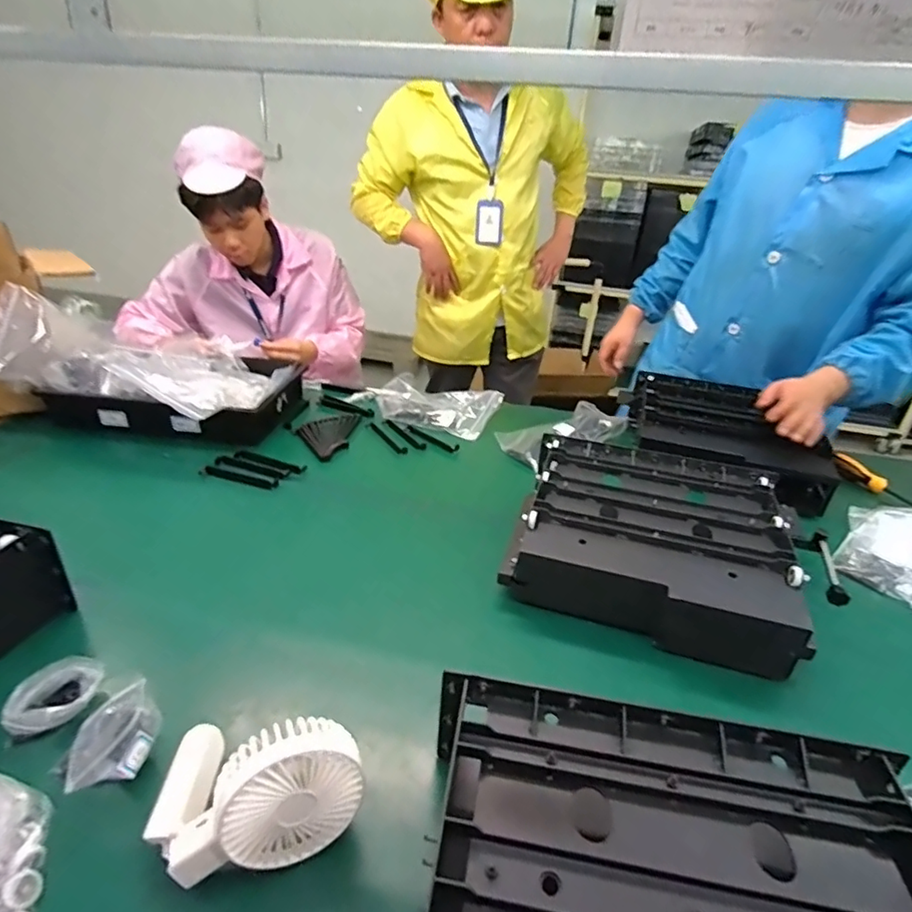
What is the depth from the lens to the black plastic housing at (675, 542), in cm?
72.2
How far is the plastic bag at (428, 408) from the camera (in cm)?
117.5
